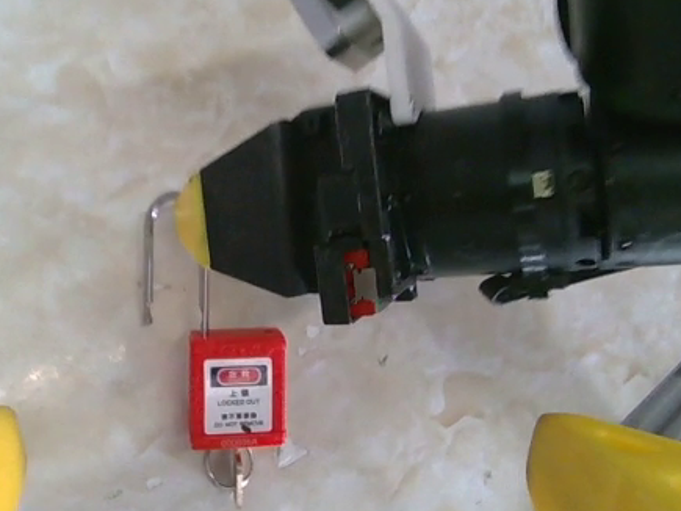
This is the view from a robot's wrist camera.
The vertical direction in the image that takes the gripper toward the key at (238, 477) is down.
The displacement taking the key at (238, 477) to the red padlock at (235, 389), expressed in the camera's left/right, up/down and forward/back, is 0 centimetres to the left, 4 centimetres up and 1 centimetre back.
